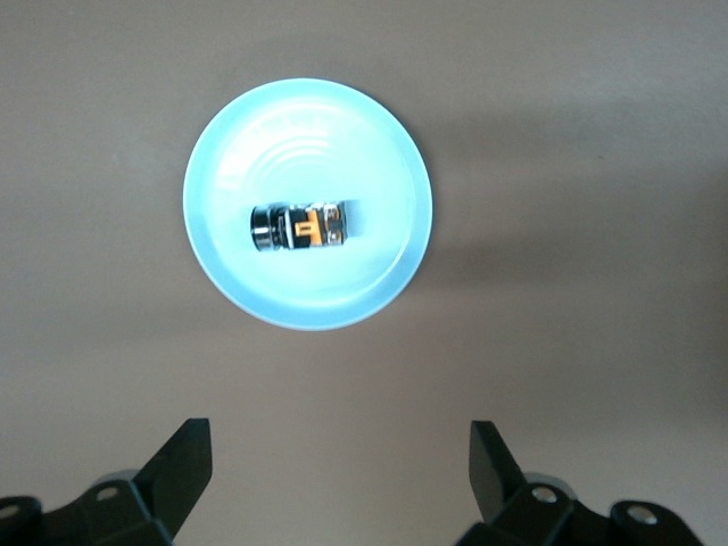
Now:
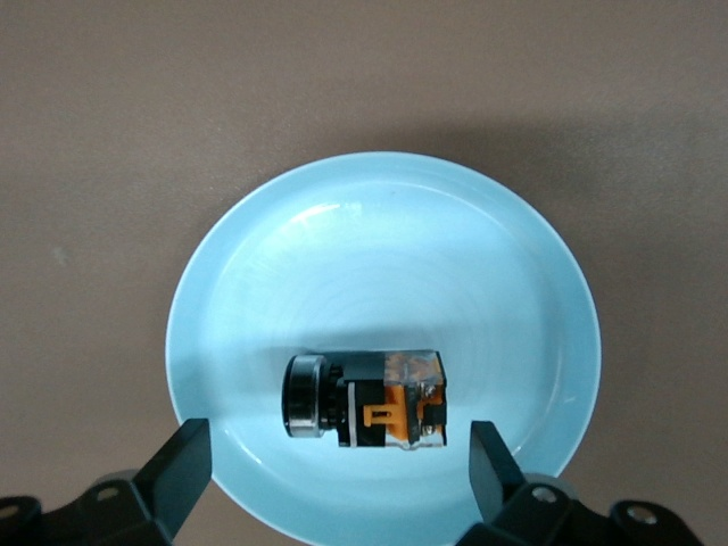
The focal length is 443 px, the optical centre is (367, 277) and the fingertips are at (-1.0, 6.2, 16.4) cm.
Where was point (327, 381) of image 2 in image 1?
[274, 216]
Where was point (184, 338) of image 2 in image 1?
[194, 204]
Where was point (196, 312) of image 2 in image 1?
[199, 187]
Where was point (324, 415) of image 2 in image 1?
[275, 235]
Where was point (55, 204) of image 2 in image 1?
[109, 126]
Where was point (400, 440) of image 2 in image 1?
[317, 243]
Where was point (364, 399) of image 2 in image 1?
[295, 219]
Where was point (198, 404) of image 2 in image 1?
[206, 244]
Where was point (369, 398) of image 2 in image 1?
[298, 218]
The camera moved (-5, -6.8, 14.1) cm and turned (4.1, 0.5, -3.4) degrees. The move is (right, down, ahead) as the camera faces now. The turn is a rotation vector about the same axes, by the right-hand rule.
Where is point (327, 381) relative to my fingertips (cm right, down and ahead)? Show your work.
In image 1: (274, 216)
Lens distortion: small
Without the rotation = (274, 216) rotated by (-4.1, -0.5, 3.4) degrees = (274, 242)
Shift in y = 242 − 381 = -139 px
Pixels from centre = 242 − 277 = -35 px
Depth = (focal length × move down − pixels from centre × move ahead) / shift = (443 × (-6.8) − (-35) × 14.1) / (-139) = (-3012.4 − (-493.5)) / (-139) = -2518.9 / (-139) = 18.1 cm
Right of the camera = (x − centre x) × depth / focal length = (327 − 367) × 18.1 / 443 = -1.6 cm
Down from the camera = (y − centre y) × depth / focal length = (381 − 277) × 18.1 / 443 = 4.2 cm
From the fingertips = (right, down, depth) − fingertips = (-1.6, 4.2, 18.1) − (-1.0, 6.2, 16.4) = (-0.6, -2.0, 1.7) cm
Would the fingertips close on that exact spot? no
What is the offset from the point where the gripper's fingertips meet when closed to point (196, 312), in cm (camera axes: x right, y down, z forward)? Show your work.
In image 1: (199, 187)
Lens distortion: small
Without the rotation = (199, 187) rotated by (-4.1, -0.5, 3.4) degrees = (201, 210)
Shift in y = 210 − 312 = -102 px
Pixels from centre = 210 − 277 = -67 px
Depth = (focal length × move down − pixels from centre × move ahead) / shift = (443 × (-6.8) − (-67) × 14.1) / (-102) = (-3012.4 − (-944.7)) / (-102) = -2067.7 / (-102) = 20.3 cm
Right of the camera = (x − centre x) × depth / focal length = (196 − 367) × 20.3 / 443 = -7.8 cm
Down from the camera = (y − centre y) × depth / focal length = (312 − 277) × 20.3 / 443 = 1.6 cm
From the fingertips = (right, down, depth) − fingertips = (-7.8, 1.6, 20.3) − (-1.0, 6.2, 16.4) = (-6.8, -4.6, 3.9) cm
Would the fingertips close on that exact spot? no
